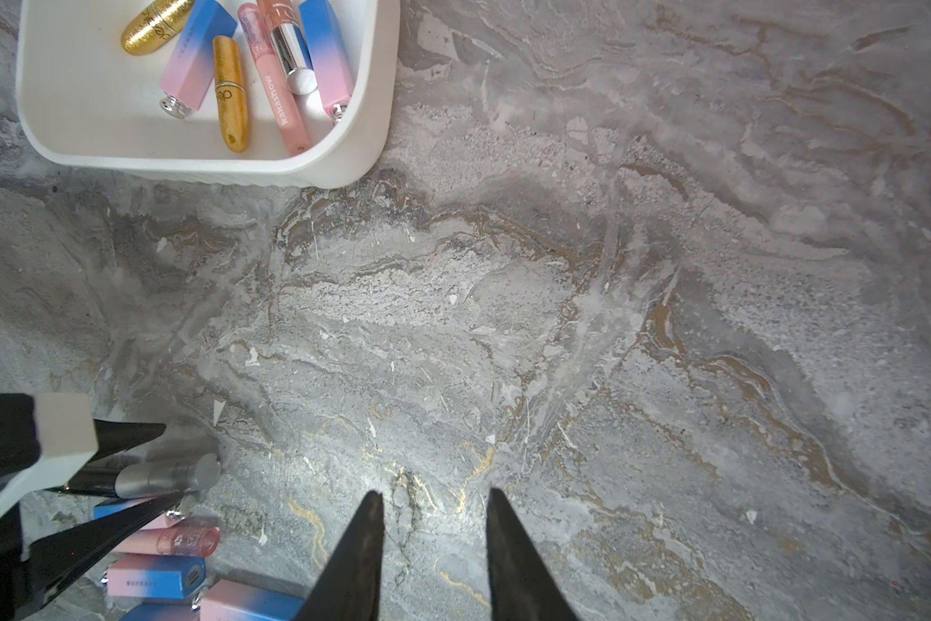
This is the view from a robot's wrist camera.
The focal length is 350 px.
Is the white storage box @ <96, 121> still farther away than 0.4 meters along the line the tool tip is pointing? no
Determine the left-right offset of the white storage box @ <96, 121> from the fingertips. Tell me briefly. 0.250 meters to the left or so.
Should the gripper go up or down in the onboard camera view so it's aimed squarely at the white storage box @ <96, 121>? Answer in a sentence. It's up.
